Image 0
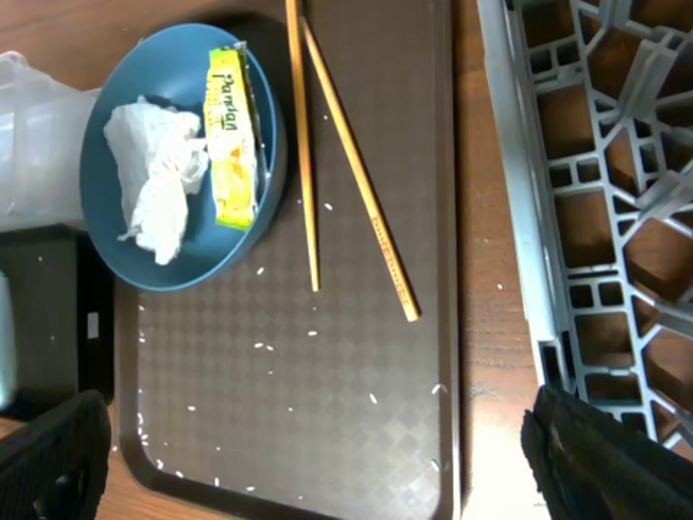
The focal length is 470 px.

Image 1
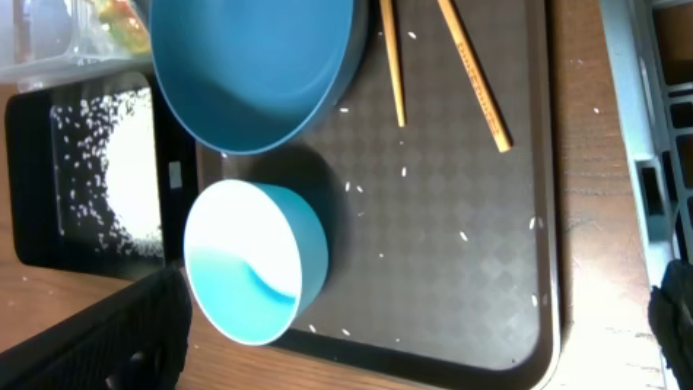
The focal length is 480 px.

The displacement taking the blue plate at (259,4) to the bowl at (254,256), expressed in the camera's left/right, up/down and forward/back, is 9 mm to the left, 204 mm down and 17 mm forward.
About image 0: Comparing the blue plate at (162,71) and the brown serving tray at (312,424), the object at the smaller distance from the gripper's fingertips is the brown serving tray.
